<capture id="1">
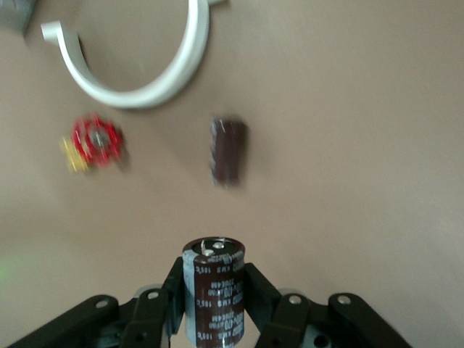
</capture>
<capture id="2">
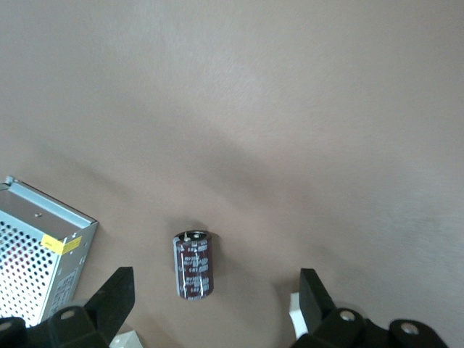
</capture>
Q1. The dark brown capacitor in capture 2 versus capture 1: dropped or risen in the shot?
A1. dropped

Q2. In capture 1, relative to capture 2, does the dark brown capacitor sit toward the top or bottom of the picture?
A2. top

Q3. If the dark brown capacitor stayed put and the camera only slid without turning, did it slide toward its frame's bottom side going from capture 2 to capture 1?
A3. yes

